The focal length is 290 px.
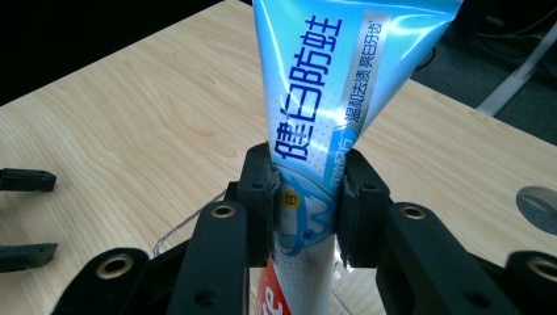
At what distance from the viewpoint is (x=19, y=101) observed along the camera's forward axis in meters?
0.377

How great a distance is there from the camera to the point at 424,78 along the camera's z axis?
4.432 feet

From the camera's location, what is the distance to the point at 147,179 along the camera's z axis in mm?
294

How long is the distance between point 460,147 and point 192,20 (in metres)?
0.443

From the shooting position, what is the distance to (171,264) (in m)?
0.067

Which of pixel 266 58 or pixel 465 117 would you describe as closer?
pixel 266 58

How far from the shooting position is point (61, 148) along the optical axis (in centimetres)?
32.5

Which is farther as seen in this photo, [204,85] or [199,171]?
[204,85]

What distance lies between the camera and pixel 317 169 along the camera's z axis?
0.086 m

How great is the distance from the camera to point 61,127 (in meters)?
0.344

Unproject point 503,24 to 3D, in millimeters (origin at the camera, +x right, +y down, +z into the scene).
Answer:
(1237, -729, 1553)

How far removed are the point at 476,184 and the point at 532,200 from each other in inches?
2.17

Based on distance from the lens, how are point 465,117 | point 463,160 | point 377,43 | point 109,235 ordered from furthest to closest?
1. point 465,117
2. point 463,160
3. point 109,235
4. point 377,43

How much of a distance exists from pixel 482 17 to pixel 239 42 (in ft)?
4.122

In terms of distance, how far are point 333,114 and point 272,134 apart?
19 millimetres

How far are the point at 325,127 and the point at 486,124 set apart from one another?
324 mm

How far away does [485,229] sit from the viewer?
0.248m

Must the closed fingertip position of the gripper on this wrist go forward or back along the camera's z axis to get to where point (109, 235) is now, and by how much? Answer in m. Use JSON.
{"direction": "forward", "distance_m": 0.147}

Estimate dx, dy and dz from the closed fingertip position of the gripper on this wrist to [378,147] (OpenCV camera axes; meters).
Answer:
(0.099, -0.017, 0.193)

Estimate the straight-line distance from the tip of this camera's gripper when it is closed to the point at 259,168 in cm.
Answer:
3.0

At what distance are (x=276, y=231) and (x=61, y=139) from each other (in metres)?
0.354

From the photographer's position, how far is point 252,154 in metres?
0.096

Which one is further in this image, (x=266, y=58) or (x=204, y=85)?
(x=204, y=85)

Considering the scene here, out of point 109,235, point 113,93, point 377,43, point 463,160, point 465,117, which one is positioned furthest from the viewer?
point 113,93

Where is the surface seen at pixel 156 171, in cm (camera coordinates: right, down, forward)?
(-12.7, 1.5, 29.9)

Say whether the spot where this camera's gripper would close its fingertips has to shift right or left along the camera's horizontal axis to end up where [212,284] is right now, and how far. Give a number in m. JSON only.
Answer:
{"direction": "left", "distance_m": 0.020}

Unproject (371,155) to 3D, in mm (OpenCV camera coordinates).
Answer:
(98, -2, 300)
